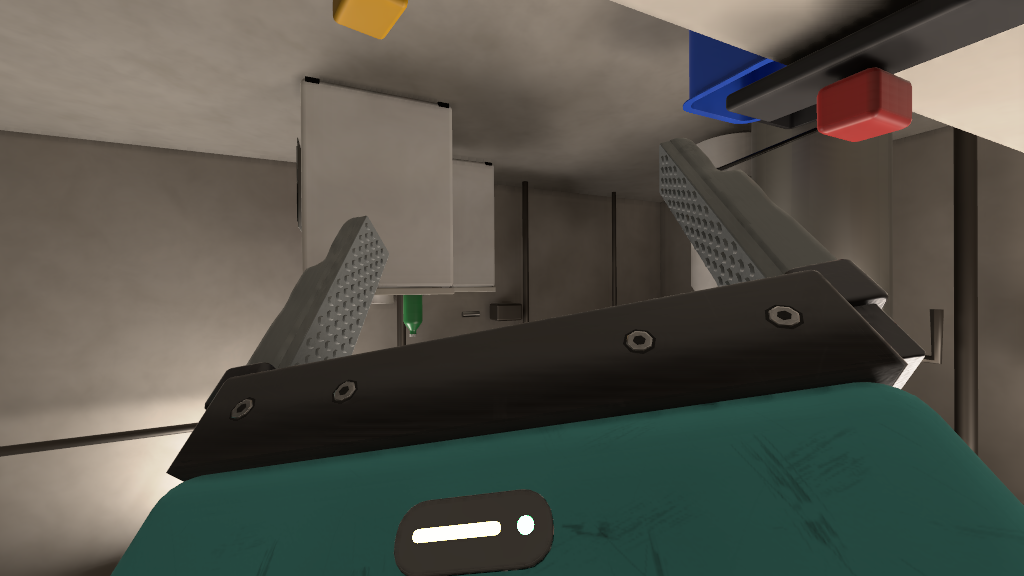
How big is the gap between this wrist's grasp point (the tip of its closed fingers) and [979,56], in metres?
0.34

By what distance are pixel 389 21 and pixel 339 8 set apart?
22 millimetres

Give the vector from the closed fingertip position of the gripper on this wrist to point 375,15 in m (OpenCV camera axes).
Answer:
(-0.065, -0.098, 0.036)

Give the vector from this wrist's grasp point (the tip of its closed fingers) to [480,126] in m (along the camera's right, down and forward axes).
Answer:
(-0.186, -0.922, 2.132)

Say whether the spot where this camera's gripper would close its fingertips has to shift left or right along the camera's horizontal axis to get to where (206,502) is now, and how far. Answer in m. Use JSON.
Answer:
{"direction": "left", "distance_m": 0.045}

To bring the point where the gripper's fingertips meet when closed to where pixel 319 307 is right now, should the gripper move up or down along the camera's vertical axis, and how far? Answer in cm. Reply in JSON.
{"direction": "down", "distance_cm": 3.8}

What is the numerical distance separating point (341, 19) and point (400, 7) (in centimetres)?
3.2

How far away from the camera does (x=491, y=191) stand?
2945 millimetres

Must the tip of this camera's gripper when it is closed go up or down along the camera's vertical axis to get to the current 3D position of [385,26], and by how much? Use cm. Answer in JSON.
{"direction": "up", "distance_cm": 9.8}

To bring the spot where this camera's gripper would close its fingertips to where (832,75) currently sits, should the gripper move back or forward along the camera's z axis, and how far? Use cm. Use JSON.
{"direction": "forward", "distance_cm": 8.1}

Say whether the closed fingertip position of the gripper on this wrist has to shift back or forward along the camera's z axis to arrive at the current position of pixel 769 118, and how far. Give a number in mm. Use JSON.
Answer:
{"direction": "forward", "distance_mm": 140}

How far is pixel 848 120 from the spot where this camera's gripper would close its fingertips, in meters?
0.21

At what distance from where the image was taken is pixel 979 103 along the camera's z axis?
0.32 meters

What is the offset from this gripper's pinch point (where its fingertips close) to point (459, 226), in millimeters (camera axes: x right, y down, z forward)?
(-386, -421, 2693)

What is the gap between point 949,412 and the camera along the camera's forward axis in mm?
2323

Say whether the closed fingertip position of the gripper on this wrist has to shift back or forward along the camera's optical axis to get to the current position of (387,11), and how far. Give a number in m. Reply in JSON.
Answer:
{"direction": "forward", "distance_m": 0.033}

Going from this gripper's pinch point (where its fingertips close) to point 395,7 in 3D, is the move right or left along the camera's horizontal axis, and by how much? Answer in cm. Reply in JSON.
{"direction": "left", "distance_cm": 5.4}

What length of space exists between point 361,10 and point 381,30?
0.050 ft

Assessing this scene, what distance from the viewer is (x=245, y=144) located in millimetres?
2539

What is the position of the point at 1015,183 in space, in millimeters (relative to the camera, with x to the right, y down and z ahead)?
(2728, -566, 2090)
